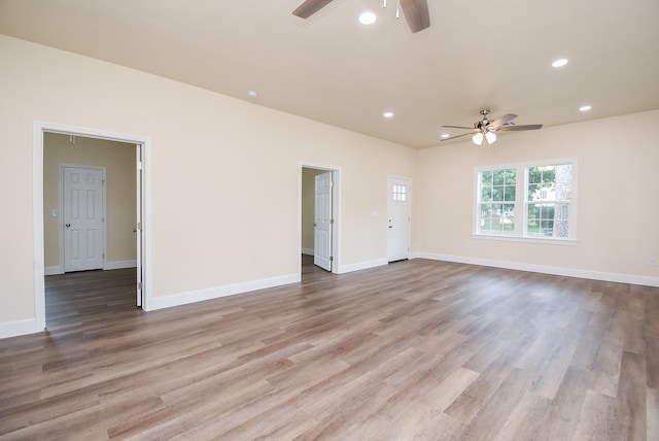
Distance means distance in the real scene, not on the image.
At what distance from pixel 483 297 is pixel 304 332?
2836 mm

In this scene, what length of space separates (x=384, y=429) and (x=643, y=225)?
241 inches

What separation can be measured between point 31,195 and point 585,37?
5646mm

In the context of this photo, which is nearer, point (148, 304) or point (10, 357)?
point (10, 357)

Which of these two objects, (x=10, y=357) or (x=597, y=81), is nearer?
(x=10, y=357)

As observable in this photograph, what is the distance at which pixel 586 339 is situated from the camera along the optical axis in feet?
9.89

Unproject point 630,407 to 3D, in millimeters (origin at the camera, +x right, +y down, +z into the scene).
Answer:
(1985, 1232, 1986)

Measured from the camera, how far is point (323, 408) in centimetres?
195

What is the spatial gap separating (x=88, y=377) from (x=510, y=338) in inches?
147

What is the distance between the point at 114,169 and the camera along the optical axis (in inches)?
255

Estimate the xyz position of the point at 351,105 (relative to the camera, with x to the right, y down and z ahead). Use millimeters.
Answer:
(347, -1802, 4730)

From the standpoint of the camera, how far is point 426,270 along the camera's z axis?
253 inches

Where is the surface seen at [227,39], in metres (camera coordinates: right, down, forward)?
(-1.01, -1.77, 2.96)

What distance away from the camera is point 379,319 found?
3.53 metres

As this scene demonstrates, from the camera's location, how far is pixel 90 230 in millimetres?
6223

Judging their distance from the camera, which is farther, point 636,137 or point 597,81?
point 636,137

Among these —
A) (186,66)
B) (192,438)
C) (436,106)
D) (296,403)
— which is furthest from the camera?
(436,106)

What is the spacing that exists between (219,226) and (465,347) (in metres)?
3.44

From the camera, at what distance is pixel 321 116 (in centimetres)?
530

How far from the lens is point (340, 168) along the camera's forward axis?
5980 mm

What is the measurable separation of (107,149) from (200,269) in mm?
4239

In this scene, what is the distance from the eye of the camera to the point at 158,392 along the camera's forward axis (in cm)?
211

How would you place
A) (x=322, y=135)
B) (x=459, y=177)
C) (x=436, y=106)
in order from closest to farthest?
(x=436, y=106), (x=322, y=135), (x=459, y=177)
